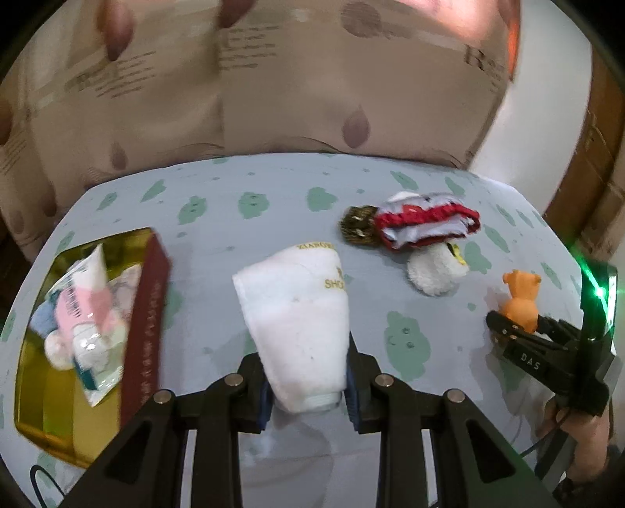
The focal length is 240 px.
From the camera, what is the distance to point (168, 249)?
26.2cm

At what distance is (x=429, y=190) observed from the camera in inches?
15.27

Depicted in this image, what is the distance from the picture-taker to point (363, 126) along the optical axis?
0.39 m

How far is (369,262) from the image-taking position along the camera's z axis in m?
0.26

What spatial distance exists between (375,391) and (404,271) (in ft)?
0.67

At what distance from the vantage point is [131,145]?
0.35m

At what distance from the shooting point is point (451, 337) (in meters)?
0.20

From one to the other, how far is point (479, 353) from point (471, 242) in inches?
7.20

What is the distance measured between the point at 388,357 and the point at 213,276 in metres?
0.19

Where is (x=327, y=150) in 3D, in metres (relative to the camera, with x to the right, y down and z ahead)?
(0.040, -0.238, 0.440)

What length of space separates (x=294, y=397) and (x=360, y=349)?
4.60 inches

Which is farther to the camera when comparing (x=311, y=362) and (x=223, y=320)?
(x=223, y=320)

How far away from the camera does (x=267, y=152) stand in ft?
1.42

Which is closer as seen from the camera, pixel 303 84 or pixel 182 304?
pixel 182 304

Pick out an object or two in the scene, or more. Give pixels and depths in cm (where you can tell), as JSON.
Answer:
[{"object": "open gold tin", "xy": [47, 398]}, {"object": "toy", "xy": [522, 296]}, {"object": "rolled white towel", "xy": [298, 312], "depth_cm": 9.6}]

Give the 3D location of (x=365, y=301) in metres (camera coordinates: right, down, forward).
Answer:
(0.055, 0.031, 0.225)

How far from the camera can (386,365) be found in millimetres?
182

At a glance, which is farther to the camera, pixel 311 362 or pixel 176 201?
pixel 176 201
